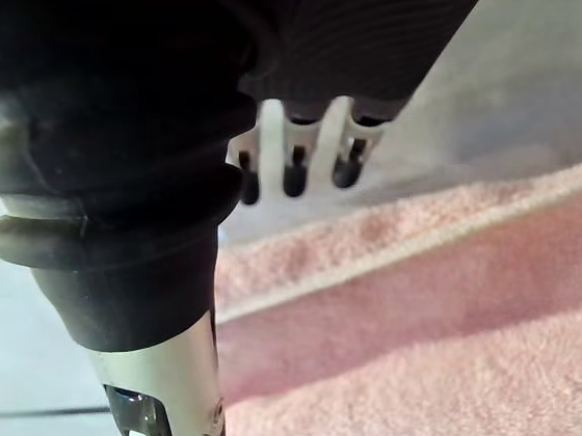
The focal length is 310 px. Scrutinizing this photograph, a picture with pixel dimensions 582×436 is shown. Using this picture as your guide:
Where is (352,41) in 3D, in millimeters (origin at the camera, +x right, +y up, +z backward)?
(13, 37, -67)

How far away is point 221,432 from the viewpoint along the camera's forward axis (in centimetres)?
9.9

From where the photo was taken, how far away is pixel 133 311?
6.3 cm

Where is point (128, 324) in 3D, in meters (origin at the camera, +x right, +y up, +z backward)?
(-0.035, -0.023, -0.064)

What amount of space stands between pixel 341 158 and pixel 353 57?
3.43 inches

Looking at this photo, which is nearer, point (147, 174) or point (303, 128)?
point (147, 174)

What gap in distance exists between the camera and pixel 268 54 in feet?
0.200

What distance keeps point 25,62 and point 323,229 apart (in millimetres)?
155

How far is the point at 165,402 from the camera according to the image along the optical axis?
7.8cm

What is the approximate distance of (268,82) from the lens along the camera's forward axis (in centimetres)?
7.5

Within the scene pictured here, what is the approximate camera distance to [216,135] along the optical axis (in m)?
0.056

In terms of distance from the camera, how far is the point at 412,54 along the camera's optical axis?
0.077 metres

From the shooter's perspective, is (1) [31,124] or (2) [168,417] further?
(2) [168,417]

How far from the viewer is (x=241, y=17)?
0.159ft

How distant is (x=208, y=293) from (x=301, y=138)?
90 mm

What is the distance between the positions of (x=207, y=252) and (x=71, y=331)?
1.42 inches

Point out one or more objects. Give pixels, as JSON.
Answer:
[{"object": "towel", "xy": [444, 319]}]

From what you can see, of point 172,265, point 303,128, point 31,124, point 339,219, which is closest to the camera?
point 31,124
